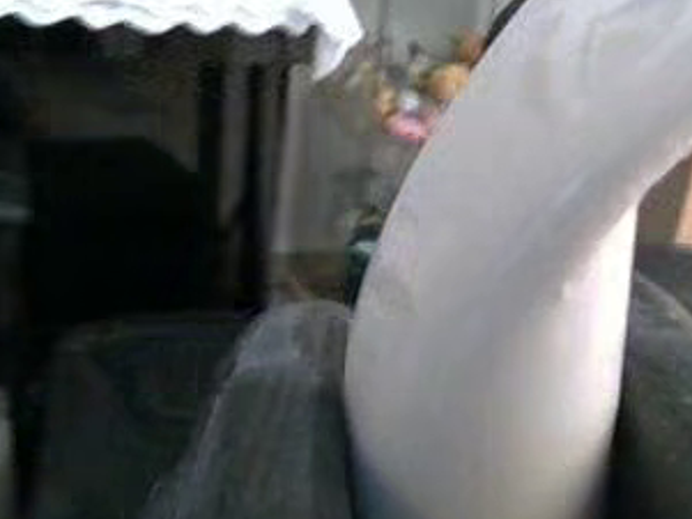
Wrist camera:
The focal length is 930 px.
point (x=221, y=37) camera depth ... 1.09 meters
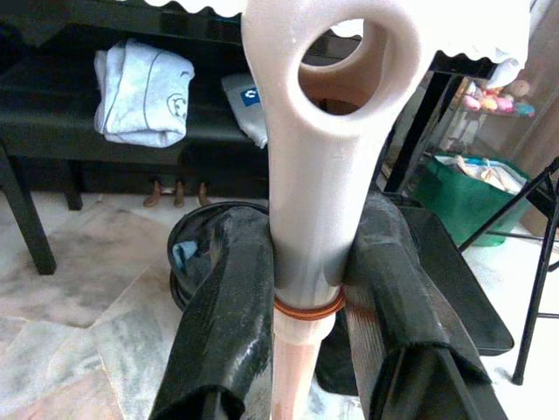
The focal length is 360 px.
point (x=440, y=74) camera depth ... 0.87 meters
